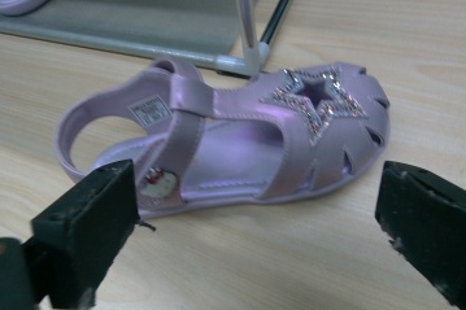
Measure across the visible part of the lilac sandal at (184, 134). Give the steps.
Actual size ≈ 16.4 cm
Opposite edges: (56, 150), (386, 110)
Apparent size = √((386 − 56)² + (150 − 110)²) = 332 px
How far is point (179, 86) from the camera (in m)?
0.121
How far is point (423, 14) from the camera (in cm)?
21.9
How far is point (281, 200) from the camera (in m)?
0.152
